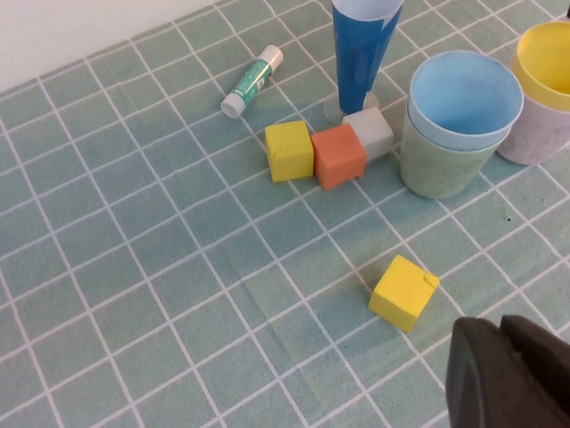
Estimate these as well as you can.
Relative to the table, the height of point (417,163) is 4.7 cm.
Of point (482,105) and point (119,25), point (482,105) is higher.
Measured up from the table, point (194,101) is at 0.0 cm.
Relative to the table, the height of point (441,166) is 6.1 cm.
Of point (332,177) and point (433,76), point (332,177) is lower.
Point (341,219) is 0.0 cm above the table.
